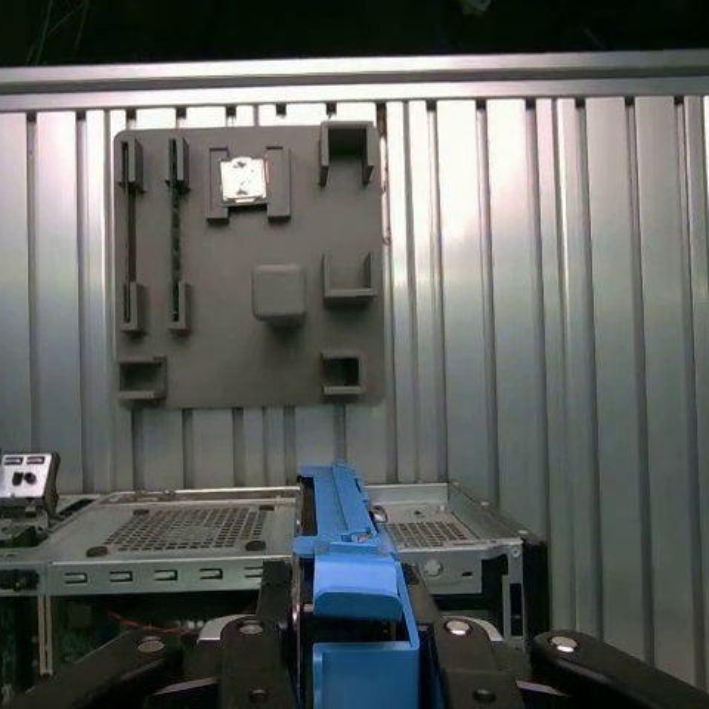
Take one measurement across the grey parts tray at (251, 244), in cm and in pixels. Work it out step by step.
Actual span ≈ 21.6 cm
Edge pixels: (245, 127), (253, 405)
Span in pixels = √((253 − 245)² + (405 − 127)²) = 278 px
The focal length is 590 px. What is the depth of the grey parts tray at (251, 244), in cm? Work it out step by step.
Depth = focal length × actual span ÷ span in pixels = 590 × 21.6 ÷ 278 = 45.8 cm
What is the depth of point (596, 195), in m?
0.463
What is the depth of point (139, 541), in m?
0.315
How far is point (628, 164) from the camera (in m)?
0.463
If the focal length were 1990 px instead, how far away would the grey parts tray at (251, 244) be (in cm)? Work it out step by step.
Depth = focal length × actual span ÷ span in pixels = 1990 × 21.6 ÷ 278 = 154.6 cm
